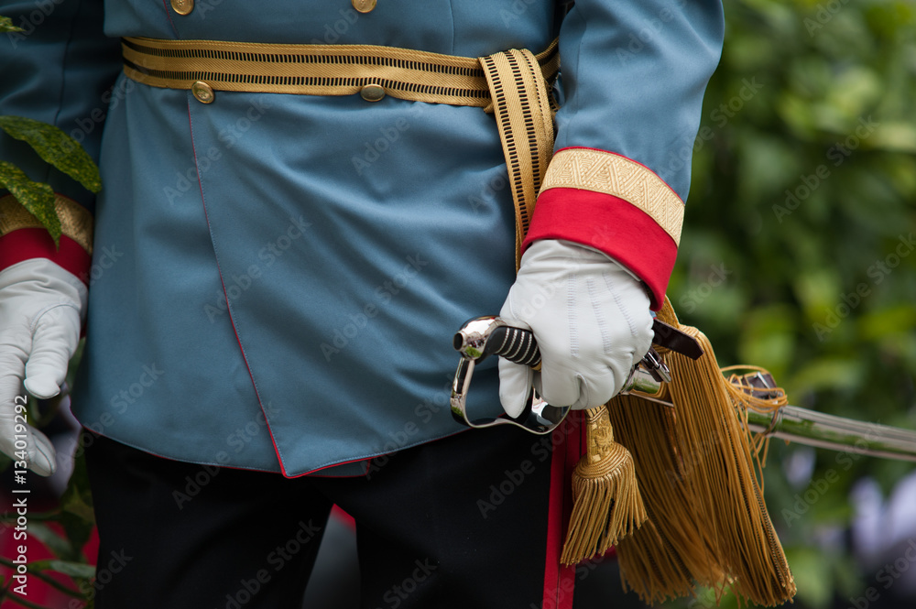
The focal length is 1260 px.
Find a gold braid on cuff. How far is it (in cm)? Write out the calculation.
Pixel: (617, 183)
Edges: (553, 156), (683, 212)
Apparent size = √((683 − 553)² + (212 − 156)²) = 142 px
True size ≈ 11.4 cm
Distance from the camera = focal length × true size / apparent size = 1260 × 11.4 / 142 = 101.2 cm
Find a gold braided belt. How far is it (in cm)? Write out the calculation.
Pixel: (375, 81)
Edges: (122, 45), (550, 114)
Apparent size = √((550 − 122)² + (114 − 45)²) = 434 px
True size ≈ 36.4 cm
Distance from the camera = focal length × true size / apparent size = 1260 × 36.4 / 434 = 105.7 cm
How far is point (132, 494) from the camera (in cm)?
112.4
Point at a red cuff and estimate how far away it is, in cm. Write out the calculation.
Pixel: (608, 232)
Edges: (539, 199), (672, 265)
Apparent size = √((672 − 539)² + (265 − 199)²) = 148 px
True size ≈ 11.9 cm
Distance from the camera = focal length × true size / apparent size = 1260 × 11.9 / 148 = 101.3 cm
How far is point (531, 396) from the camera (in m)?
1.031
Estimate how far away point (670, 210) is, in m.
1.033
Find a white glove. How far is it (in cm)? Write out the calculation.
Pixel: (574, 326)
Edges: (560, 405), (587, 247)
Apparent size = √((587 − 560)² + (405 − 247)²) = 160 px
True size ≈ 12.6 cm
Distance from the camera = focal length × true size / apparent size = 1260 × 12.6 / 160 = 99.2 cm
